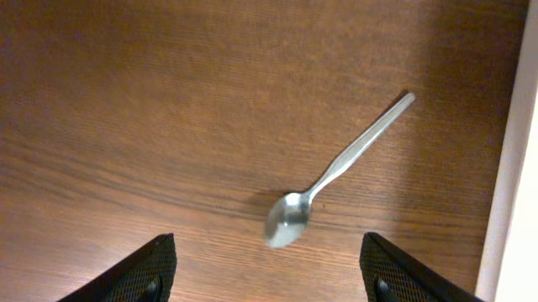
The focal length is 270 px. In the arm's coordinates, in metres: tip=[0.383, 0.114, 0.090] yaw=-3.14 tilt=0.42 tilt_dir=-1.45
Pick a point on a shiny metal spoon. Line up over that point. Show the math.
Shiny metal spoon: at (287, 221)
Spot straight below the gripper: (275, 193)
Gap right in the image ≈ 0.009 m
Gap up in the image ≈ -0.020 m
Image right, in the arm's axes = (cos(yaw), sin(yaw)) = (cos(-3.14), sin(-3.14)) = (-1.000, -0.002)
Image up, in the arm's axes = (-sin(yaw), cos(yaw)) = (0.002, -1.000)
Move = gap right × image right + gap up × image up = 0.009 × (-1.000, -0.002) + (-0.020) × (0.002, -1.000) = (-0.009, 0.020) m
Goal = tip + move = (0.383, 0.114) + (-0.009, 0.020) = (0.374, 0.134) m
Distance to move = √((-0.009)² + 0.020²) = 0.022 m
Already lined up (within 0.02 m)? 0.022 ≥ 0.02, so no
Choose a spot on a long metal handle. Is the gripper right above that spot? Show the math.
Long metal handle: at (348, 156)
Spot straight below the gripper: (275, 193)
Gap right in the image ≈ 0.051 m
Gap up in the image ≈ 0.028 m
Image right, in the arm's axes = (cos(yaw), sin(yaw)) = (cos(-3.14), sin(-3.14)) = (-1.000, -0.002)
Image up, in the arm's axes = (-sin(yaw), cos(yaw)) = (0.002, -1.000)
Move = gap right × image right + gap up × image up = 0.051 × (-1.000, -0.002) + 0.028 × (0.002, -1.000) = (-0.051, -0.028) m
Goal = tip + move = (0.383, 0.114) + (-0.051, -0.028) = (0.332, 0.086) m
Distance to move = √((-0.051)² + (-0.028)²) = 0.058 m
Lined up (within 0.02 m)? 0.058 ≥ 0.02, so no
